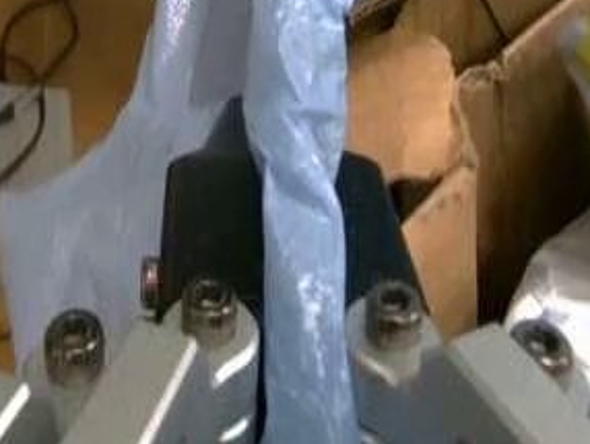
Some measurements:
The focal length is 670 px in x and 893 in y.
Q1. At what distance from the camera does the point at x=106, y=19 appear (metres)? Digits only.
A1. 1.189

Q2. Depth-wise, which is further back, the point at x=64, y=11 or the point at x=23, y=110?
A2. point at x=64, y=11

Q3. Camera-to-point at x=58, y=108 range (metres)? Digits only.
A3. 1.017

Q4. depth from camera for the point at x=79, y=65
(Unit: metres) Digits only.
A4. 1.117

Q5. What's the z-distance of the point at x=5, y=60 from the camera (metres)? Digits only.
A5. 1.045

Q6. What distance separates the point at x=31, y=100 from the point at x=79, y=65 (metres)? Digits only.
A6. 0.144

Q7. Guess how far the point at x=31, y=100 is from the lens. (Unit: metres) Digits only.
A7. 0.991

